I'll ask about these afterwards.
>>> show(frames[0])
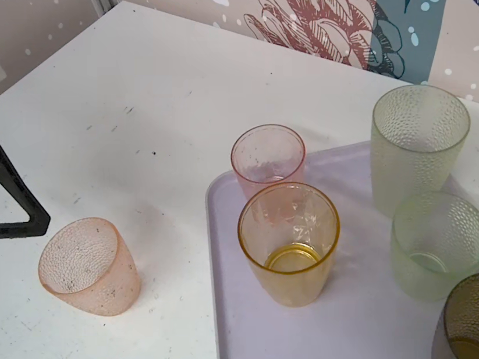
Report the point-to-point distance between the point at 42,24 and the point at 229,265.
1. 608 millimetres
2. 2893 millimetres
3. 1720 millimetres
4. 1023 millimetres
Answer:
1.
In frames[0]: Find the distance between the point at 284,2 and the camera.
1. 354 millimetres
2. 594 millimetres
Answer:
2.
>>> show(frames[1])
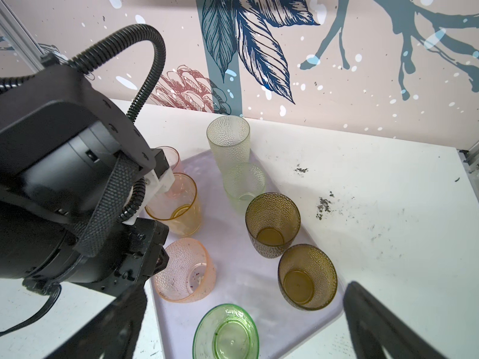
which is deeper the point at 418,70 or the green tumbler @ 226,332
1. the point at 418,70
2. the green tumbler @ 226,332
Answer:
1.
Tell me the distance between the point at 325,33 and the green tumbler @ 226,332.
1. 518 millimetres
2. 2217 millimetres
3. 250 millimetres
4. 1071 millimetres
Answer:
1.
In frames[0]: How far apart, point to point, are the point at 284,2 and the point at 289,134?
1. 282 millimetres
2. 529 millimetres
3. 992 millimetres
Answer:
1.
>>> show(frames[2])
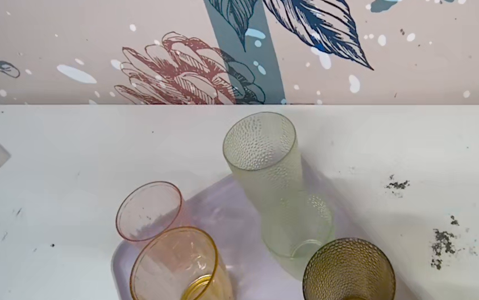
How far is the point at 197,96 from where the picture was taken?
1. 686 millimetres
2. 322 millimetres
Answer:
1.
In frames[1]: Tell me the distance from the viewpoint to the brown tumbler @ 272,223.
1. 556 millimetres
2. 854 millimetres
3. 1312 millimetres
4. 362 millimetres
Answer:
4.
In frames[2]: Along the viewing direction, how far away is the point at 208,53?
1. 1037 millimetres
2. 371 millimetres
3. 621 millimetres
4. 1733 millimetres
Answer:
3.
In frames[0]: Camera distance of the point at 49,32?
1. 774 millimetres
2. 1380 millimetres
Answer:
1.
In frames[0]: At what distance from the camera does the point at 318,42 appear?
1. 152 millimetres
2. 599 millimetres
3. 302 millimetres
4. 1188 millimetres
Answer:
2.
